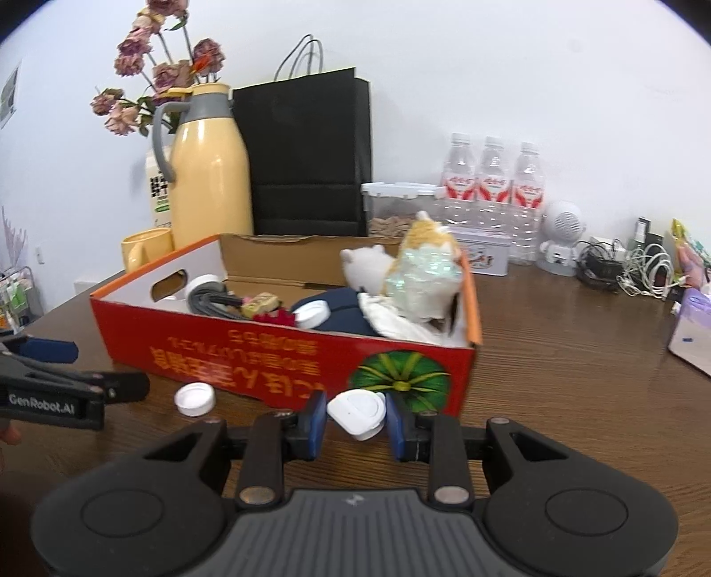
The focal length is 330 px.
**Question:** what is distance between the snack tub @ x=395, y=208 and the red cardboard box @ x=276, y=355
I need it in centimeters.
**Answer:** 36.8cm

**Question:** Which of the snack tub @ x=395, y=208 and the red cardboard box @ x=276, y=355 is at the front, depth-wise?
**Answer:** The red cardboard box

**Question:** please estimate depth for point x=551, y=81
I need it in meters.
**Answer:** 0.419m

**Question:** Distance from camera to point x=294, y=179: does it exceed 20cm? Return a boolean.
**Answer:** True

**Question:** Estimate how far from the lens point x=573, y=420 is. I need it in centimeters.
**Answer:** 20.4cm

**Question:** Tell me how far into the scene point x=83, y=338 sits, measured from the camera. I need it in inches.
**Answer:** 12.2in

